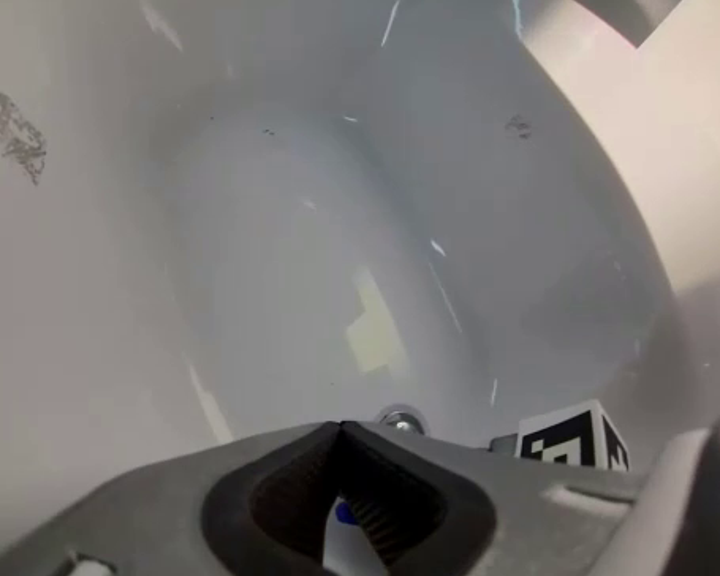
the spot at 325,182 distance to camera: 42.3 cm
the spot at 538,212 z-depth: 28.8 cm
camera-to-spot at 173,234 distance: 27.1 cm
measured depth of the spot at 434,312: 37.3 cm
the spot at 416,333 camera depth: 34.9 cm
